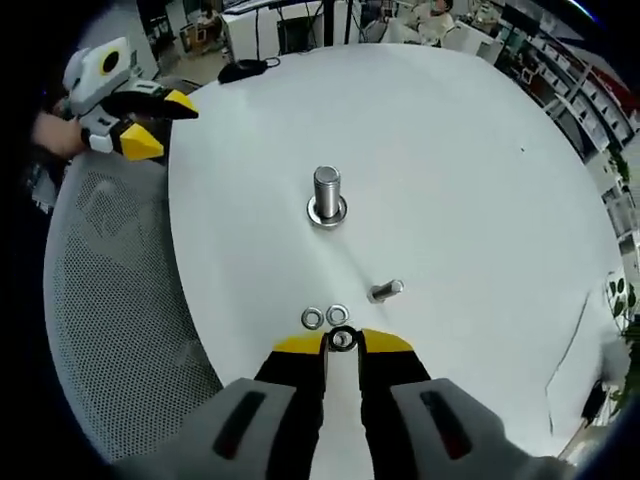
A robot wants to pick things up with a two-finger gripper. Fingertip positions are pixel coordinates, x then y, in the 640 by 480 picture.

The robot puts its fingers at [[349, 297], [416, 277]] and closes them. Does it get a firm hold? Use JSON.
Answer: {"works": true}

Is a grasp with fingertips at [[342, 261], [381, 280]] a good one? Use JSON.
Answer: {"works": false, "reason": "finger_hits_object"}

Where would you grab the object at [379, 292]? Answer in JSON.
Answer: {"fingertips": [[368, 307], [400, 276]]}

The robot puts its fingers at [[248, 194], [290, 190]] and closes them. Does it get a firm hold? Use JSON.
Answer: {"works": false, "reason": "misses"}

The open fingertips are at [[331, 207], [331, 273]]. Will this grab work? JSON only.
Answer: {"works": false, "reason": "finger_hits_object"}

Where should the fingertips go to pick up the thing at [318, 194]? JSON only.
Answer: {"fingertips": [[299, 210], [353, 186]]}

